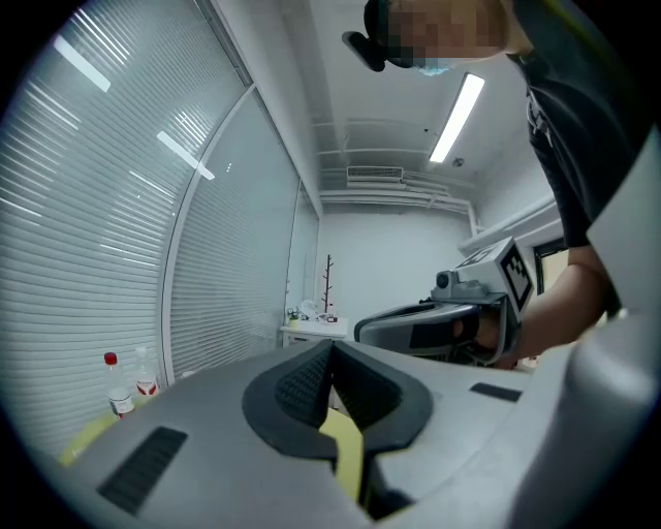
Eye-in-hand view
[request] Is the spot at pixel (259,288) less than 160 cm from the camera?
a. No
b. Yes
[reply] b.
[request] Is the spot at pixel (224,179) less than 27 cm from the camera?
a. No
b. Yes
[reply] a.
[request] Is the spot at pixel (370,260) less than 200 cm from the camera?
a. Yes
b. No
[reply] b.
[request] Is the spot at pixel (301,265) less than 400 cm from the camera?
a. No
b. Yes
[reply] b.
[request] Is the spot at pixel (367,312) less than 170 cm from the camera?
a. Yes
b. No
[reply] b.
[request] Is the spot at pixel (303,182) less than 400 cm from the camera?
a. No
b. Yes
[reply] b.
